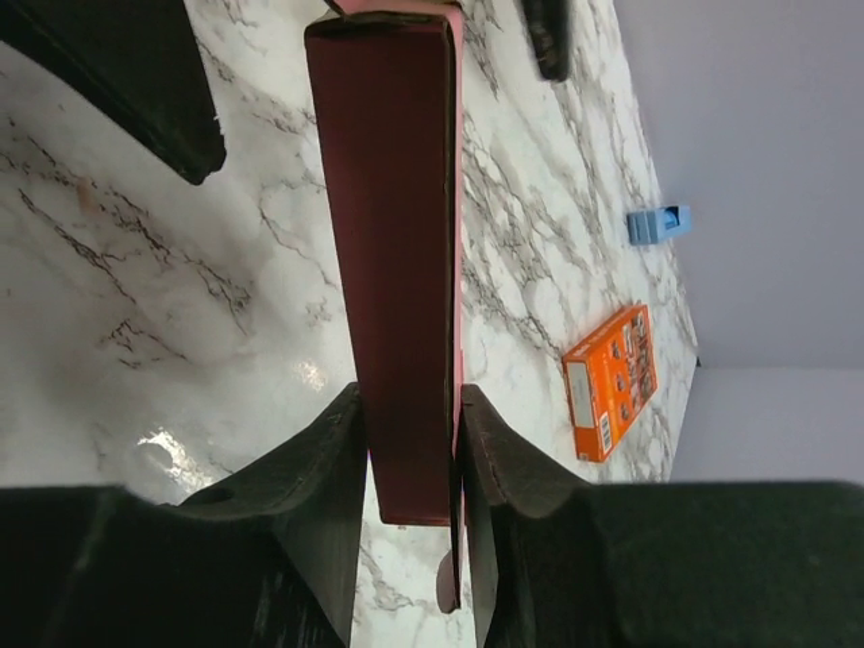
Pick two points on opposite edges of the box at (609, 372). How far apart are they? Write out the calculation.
Real size ≈ 11.2 cm
Edges: (604, 323), (618, 441)
Size in pixels = sqrt((618 - 604)^2 + (441 - 323)^2) = 119 px
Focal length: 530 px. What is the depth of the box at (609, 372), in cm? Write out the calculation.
Distance from the camera = focal length * real size / size in pixels = 530 * 11.2 / 119 = 49.9 cm
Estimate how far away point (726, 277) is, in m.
0.76
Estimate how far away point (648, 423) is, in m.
0.64
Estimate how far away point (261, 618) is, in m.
0.06
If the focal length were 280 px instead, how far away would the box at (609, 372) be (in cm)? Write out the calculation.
Distance from the camera = focal length * real size / size in pixels = 280 * 11.2 / 119 = 26.4 cm
